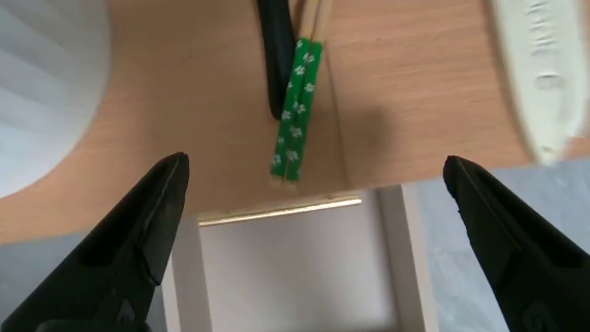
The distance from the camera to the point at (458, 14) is 192 millimeters.
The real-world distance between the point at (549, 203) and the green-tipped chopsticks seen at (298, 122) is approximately 1051 millimeters.
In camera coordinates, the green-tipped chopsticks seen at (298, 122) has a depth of 175 millimeters.
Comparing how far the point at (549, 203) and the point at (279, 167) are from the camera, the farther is the point at (549, 203).
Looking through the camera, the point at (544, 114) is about 177 millimeters away.
